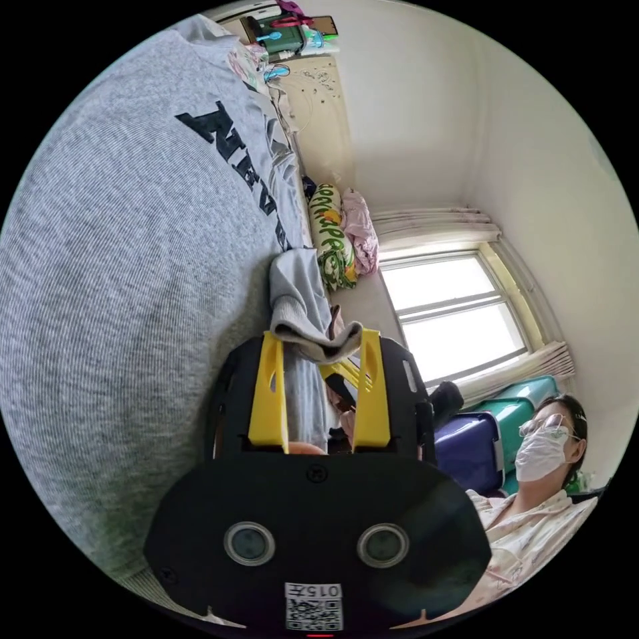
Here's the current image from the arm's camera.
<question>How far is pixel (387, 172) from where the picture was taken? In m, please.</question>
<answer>2.08</answer>
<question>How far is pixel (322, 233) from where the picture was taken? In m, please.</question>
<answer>1.64</answer>
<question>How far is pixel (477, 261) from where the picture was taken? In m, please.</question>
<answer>2.27</answer>
